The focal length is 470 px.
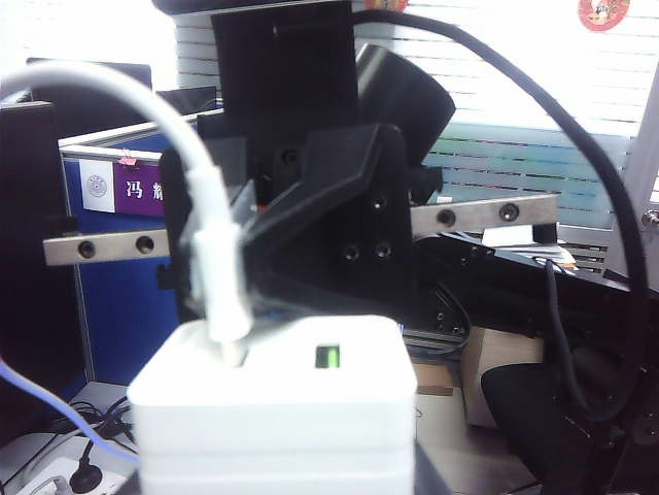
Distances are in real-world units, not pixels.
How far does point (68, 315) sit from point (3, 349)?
0.366 feet

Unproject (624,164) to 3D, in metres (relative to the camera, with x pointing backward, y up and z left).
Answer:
(-1.698, 0.304, -1.034)

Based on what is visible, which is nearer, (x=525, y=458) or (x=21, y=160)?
(x=21, y=160)

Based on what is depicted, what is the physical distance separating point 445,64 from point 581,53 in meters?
0.451

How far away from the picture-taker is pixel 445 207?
166mm

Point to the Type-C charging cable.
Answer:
(211,242)

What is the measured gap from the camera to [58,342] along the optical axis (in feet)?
1.962

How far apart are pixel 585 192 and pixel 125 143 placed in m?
1.580

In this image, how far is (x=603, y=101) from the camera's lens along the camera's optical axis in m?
1.638

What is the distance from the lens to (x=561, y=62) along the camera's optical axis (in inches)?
63.52

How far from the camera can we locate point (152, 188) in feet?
2.483

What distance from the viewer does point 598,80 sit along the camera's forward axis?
1.618 meters

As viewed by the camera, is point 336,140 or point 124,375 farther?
point 124,375

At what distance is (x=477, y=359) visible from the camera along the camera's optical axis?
2.002m

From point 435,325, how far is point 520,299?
0.194 ft

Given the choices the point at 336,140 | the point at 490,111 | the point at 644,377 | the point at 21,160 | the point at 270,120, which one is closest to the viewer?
the point at 336,140

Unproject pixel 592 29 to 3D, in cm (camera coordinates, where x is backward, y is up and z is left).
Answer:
(-156.6, 73.2, -84.9)

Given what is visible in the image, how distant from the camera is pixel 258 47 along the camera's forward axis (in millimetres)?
160
